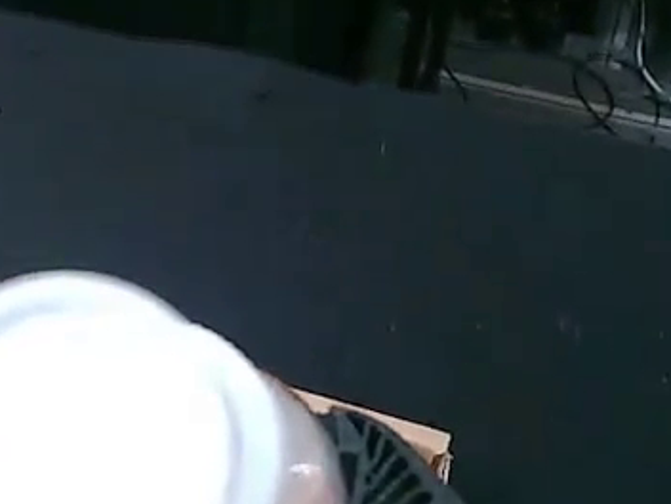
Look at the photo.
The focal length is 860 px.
How far away does the spot at pixel [473, 245] sit from the point where this was shot?
The camera is separated from the spot at pixel [473, 245] by 33.6cm.
What's the straight distance from the capped bottle near [88, 447] over to the spot at pixel [82, 88]?
A string stretched from the capped bottle near [88, 447] to the spot at pixel [82, 88] would measure 33.8cm.
Is the camera more than 90cm away from the spot at pixel [82, 88]?
No
Camera distance of the capped bottle near [88, 447]?
The estimated depth of the capped bottle near [88, 447] from the camera is 7.3cm.
